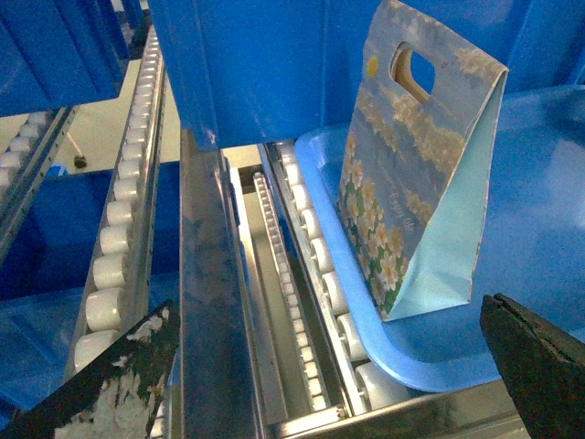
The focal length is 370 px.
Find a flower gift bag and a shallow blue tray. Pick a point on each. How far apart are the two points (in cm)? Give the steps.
Flower gift bag: at (417, 160), depth ≈ 18.3 cm
Shallow blue tray: at (531, 262), depth ≈ 26.7 cm
Difference in the image plane ≈ 12.5 cm
Depth difference = 26.7 − 18.3 = 8.4 cm
Total distance = √(difference in the image plane² + depth difference²) = √(12.5² + 8.4²) = 15.1 cm
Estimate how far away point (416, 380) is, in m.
0.182
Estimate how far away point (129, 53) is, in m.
0.612
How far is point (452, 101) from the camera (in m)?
0.155
